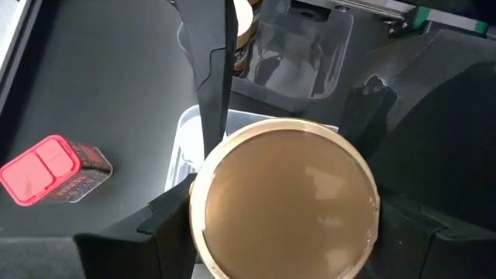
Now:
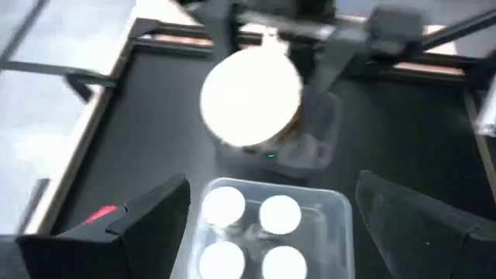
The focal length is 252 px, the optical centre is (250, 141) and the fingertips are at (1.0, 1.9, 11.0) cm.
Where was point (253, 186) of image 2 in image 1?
[240, 116]
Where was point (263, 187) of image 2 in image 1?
[251, 117]
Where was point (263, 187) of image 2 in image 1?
[252, 118]
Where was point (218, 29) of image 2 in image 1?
out of view
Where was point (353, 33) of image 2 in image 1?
out of view
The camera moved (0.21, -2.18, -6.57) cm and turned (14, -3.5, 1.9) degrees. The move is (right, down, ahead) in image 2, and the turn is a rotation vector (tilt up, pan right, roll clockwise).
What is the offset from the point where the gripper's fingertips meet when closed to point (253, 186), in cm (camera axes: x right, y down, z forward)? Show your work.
Match in image 1: (240, 116)
Lens distortion: small
With the camera's turn undone = (240, 116) rotated by (-14, 3.5, -1.9) degrees = (256, 178)
Shift in y = 178 − 186 = -8 px, too small to triangulate
Depth by eye ≈ 36.4 cm
Right of the camera = (x − centre x) × depth / focal length = (253 − 250) × 36.4 / 252 = 0.4 cm
Down from the camera = (y − centre y) × depth / focal length = (186 − 141) × 36.4 / 252 = 6.5 cm
Offset = (right, down, depth) − fingertips = (0.4, 6.5, 36.4) − (1.0, 1.9, 11.0) = (-0.6, 4.6, 25.4) cm
Between the fingers? no
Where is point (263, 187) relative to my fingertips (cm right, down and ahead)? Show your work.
Match in image 1: (251, 117)
Lens distortion: small
With the camera's turn undone = (251, 117) rotated by (-14, 3.5, -1.9) degrees = (267, 179)
Shift in y = 179 − 187 = -8 px, too small to triangulate
Depth by eye ≈ 36.4 cm
Right of the camera = (x − centre x) × depth / focal length = (263 − 250) × 36.4 / 252 = 1.9 cm
Down from the camera = (y − centre y) × depth / focal length = (187 − 141) × 36.4 / 252 = 6.6 cm
Offset = (right, down, depth) − fingertips = (1.9, 6.6, 36.4) − (1.0, 1.9, 11.0) = (0.9, 4.7, 25.4) cm
Between the fingers? no
